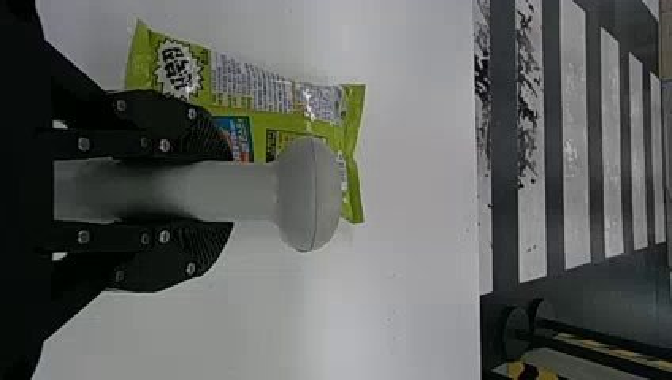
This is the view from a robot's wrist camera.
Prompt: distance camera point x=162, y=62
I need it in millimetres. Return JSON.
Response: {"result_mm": 283}

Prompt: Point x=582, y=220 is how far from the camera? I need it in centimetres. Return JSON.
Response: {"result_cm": 289.7}

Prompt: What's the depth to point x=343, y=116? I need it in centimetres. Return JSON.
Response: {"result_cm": 38.1}

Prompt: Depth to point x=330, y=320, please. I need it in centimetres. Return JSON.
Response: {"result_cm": 41.5}

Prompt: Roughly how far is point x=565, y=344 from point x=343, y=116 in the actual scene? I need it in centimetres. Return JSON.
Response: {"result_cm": 214.9}

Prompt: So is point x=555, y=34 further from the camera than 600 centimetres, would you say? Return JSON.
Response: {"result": false}

